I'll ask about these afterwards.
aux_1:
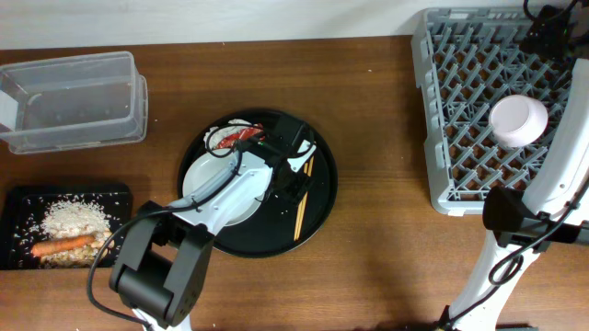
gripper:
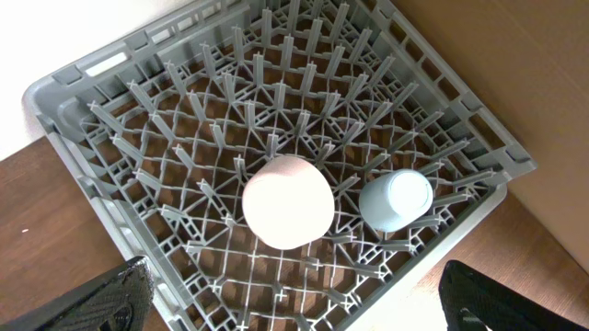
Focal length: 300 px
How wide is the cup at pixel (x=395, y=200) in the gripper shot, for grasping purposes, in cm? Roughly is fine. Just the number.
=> 7
